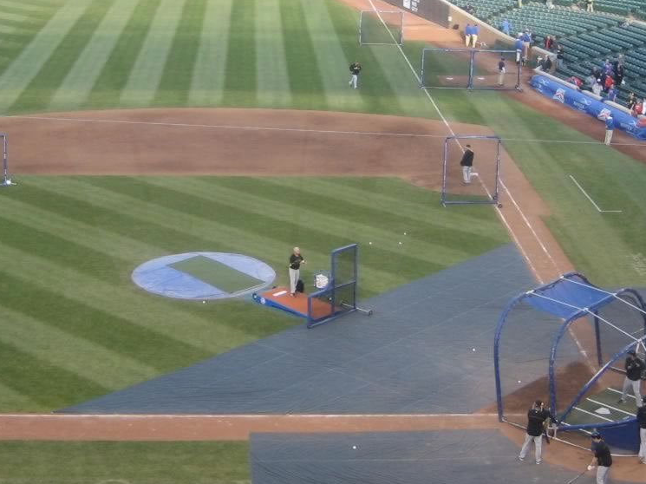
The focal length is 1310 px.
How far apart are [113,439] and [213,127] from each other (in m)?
20.7

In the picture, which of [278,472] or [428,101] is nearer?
[278,472]

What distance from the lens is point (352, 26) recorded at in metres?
58.6

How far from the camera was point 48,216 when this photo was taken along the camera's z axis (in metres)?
31.1

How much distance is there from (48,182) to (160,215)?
13.8 ft

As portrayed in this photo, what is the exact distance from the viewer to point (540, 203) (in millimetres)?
33844

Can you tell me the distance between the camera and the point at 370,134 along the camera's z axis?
132ft

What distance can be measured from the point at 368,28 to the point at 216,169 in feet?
79.2

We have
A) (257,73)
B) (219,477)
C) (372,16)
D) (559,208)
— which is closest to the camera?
(219,477)

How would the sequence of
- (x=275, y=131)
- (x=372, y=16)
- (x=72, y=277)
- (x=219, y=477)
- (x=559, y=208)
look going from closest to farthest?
(x=219, y=477), (x=72, y=277), (x=559, y=208), (x=275, y=131), (x=372, y=16)

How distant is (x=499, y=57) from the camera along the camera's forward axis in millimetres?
50741

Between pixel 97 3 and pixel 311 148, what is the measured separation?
1081 inches

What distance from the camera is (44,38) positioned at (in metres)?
53.5

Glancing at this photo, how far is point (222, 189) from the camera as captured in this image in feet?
111

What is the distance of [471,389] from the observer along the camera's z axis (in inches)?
901

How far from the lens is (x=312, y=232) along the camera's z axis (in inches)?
1210

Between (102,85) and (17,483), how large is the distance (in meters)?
28.1

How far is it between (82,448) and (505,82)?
102 ft

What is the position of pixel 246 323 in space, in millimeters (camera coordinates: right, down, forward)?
(-1478, 1555, 25365)

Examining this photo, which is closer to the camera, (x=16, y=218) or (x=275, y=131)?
(x=16, y=218)

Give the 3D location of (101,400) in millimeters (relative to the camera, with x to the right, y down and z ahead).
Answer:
(-3683, 2626, 21857)

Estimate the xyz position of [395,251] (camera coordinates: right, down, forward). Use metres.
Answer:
(1.63, 0.21, 29.63)

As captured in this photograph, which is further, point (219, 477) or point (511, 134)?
point (511, 134)
